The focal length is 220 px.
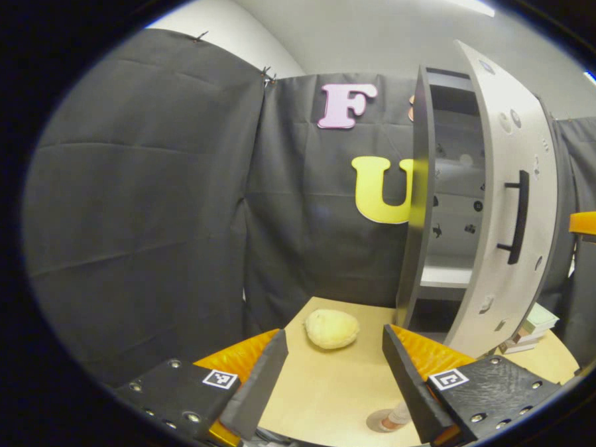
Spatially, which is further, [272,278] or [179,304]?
[272,278]

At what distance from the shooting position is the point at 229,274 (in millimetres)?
909

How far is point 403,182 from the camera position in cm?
78.8

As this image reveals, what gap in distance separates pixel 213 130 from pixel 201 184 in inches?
11.50

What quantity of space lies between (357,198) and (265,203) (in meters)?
0.42

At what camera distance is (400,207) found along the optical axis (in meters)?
0.77

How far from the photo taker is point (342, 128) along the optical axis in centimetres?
91.2

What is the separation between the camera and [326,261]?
0.91m

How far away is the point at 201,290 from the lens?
2.567ft

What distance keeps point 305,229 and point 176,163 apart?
2.094ft

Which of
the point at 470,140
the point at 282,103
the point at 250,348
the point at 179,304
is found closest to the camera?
the point at 250,348

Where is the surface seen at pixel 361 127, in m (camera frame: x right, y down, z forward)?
(0.284, -0.527, 0.882)

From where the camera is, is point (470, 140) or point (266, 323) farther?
point (266, 323)

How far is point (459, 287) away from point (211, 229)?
0.90 metres

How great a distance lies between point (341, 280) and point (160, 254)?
0.76 metres

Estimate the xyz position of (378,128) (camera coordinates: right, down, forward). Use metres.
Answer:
(0.358, -0.515, 0.854)

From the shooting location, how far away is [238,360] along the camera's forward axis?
99 mm

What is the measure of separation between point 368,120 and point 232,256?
0.97m

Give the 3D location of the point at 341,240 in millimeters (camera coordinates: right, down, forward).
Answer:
(183, 81, 874)

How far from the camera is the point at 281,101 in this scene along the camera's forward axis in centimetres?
101.1

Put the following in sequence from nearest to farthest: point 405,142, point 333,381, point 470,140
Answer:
point 333,381 < point 470,140 < point 405,142

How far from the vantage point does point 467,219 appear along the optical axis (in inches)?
22.15

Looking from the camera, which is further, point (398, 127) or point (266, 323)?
point (266, 323)
